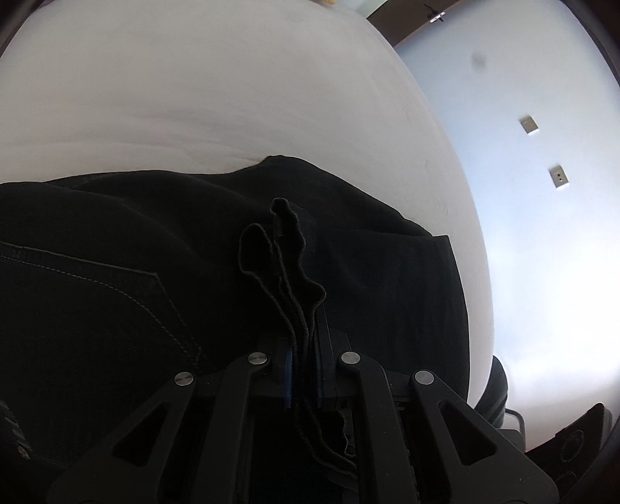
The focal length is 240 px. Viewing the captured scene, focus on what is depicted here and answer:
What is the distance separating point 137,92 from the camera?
0.131 meters

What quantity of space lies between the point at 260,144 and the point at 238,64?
0.408ft

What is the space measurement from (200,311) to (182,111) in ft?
0.525

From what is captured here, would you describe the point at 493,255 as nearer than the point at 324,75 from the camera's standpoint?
No

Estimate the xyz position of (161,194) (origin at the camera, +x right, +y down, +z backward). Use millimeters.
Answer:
(-90, -36, -125)

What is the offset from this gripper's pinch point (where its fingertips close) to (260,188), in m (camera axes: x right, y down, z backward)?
(-0.034, -0.082, -0.040)

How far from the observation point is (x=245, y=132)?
185 mm

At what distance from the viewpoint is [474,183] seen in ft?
3.624

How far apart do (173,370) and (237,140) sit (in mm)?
173

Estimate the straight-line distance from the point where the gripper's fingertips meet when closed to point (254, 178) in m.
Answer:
0.107

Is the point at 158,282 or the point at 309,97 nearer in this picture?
the point at 158,282

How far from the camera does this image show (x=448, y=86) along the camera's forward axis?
1.151 m

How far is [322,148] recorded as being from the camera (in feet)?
0.767

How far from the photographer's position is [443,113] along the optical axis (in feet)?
4.004

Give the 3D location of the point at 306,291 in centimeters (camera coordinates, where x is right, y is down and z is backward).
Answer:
(0.0, 1.8, -11.6)

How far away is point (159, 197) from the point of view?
0.125m

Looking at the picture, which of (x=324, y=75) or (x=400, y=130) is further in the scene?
(x=400, y=130)

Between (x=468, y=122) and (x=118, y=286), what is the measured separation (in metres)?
1.696

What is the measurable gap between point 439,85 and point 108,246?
1932 mm

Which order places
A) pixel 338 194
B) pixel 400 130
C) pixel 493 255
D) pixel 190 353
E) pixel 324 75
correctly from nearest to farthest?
pixel 190 353 < pixel 338 194 < pixel 324 75 < pixel 400 130 < pixel 493 255

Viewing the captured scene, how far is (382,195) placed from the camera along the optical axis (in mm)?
272

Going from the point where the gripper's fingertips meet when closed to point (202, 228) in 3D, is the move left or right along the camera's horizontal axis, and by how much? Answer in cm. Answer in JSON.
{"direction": "left", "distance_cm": 6.2}

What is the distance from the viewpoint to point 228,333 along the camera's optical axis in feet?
0.392

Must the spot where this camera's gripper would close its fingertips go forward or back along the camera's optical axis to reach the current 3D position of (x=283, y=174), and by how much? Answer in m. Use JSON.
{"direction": "forward", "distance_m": 0.053}

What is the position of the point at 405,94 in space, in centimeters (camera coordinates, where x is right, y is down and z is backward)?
(25.5, -41.6, -49.0)

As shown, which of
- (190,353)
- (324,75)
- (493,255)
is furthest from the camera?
(493,255)
